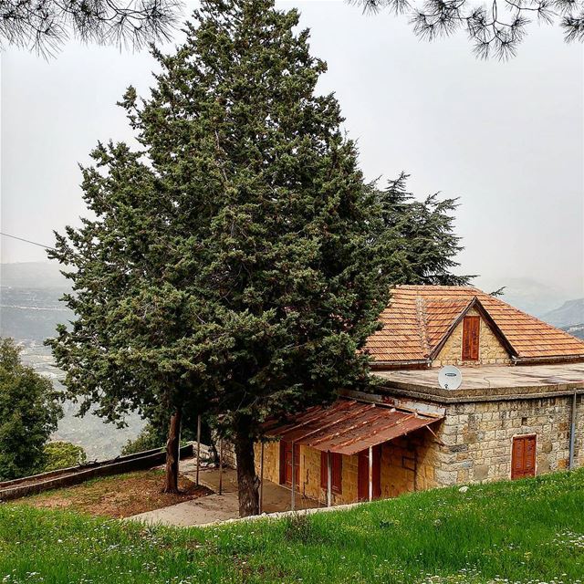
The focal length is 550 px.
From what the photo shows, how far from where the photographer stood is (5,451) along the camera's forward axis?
25125mm

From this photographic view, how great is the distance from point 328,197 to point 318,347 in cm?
353

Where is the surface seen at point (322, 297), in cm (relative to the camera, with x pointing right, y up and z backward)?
(73, -12, -1305)

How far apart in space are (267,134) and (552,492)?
979 centimetres

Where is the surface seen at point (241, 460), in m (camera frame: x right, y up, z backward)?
(-1.34, -4.47, -14.58)

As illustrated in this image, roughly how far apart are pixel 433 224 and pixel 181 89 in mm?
22164

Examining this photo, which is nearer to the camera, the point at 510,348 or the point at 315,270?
the point at 315,270

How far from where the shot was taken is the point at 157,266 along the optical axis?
43.3 feet

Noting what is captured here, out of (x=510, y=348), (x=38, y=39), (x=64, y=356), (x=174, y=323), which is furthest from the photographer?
(x=510, y=348)

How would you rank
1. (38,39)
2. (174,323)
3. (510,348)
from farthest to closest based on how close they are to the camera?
1. (510,348)
2. (174,323)
3. (38,39)

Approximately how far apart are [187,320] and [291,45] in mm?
8051

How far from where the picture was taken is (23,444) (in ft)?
83.9

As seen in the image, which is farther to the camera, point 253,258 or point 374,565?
point 253,258

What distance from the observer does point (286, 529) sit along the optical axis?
7.05 metres

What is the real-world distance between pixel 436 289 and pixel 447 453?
1108cm

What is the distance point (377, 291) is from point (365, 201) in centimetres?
239

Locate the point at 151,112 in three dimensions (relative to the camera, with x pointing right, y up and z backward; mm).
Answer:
(-3556, 4522, -13852)

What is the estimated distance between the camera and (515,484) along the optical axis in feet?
32.7

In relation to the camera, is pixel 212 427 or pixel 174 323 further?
pixel 212 427

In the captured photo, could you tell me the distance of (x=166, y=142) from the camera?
1403cm

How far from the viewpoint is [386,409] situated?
14.6 m

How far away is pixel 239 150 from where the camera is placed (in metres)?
13.8

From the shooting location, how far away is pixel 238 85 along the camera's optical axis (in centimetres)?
1344
